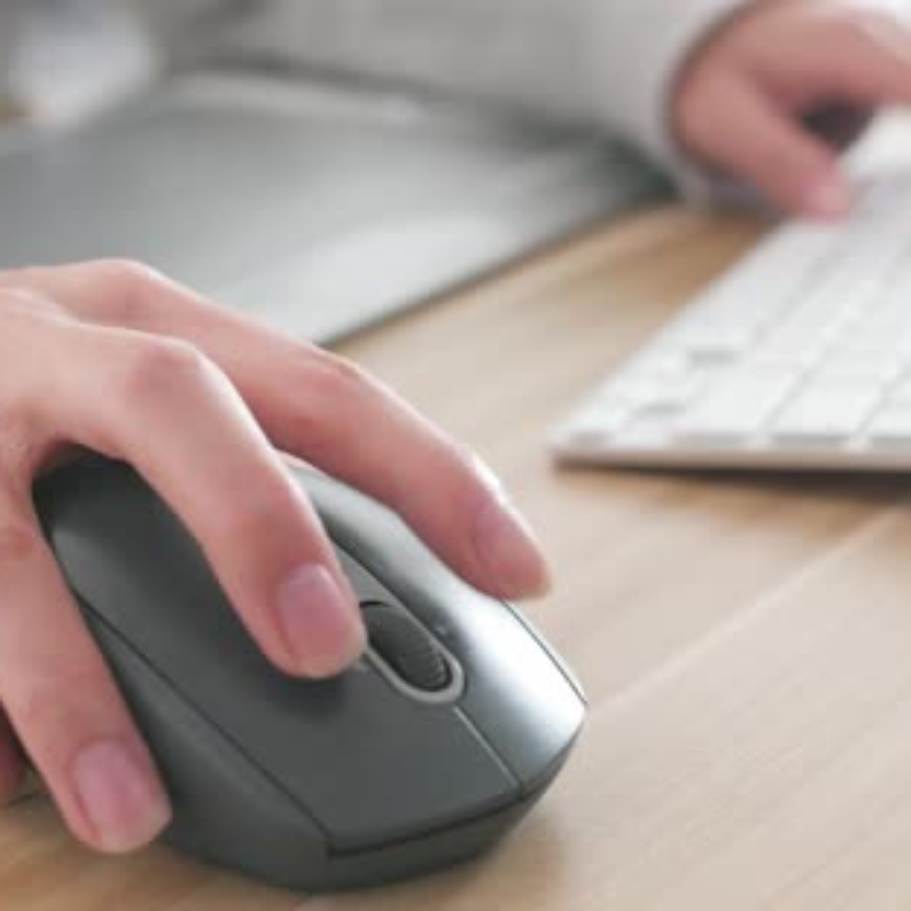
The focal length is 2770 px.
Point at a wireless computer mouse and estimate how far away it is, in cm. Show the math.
Location: (313, 740)
Edge pixels: (45, 529), (535, 798)
Span in pixels = √((535 - 45)² + (798 - 529)²) = 559 px
Physical span ≈ 8.0 cm
Distance from the camera = focal length × physical span / span in pixels = 2770 × 8.0 / 559 = 39.6 cm
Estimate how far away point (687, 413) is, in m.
0.530
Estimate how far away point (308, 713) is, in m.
0.392
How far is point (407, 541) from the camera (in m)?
0.428
